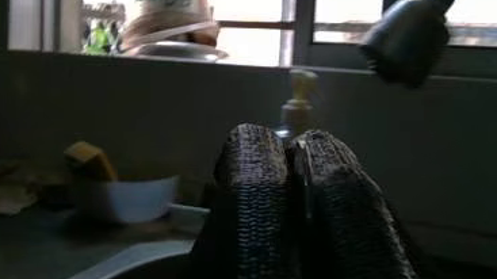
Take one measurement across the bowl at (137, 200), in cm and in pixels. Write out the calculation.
True size ≈ 11.7 cm
Edge pixels: (72, 200), (174, 200)
Apparent size = 174 − 72 = 102 px
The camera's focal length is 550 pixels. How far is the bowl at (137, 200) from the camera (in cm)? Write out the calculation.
Depth = focal length × true size / apparent size = 550 × 11.7 / 102 = 63.1 cm
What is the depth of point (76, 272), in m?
0.489
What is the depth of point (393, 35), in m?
0.357
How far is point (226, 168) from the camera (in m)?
0.085
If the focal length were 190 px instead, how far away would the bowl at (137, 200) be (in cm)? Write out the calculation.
Depth = focal length × true size / apparent size = 190 × 11.7 / 102 = 21.8 cm
